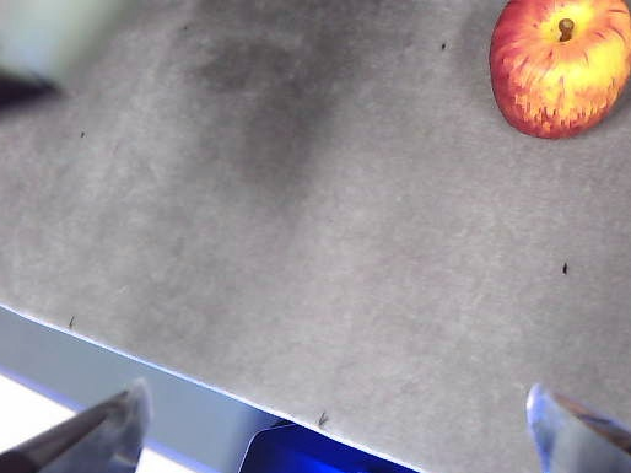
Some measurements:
* **horizontal and vertical TCP correction for the apple:** 0.101 m right; 0.083 m up.
* **the apple forward separation from fingertips along the approach axis:** 0.169 m.
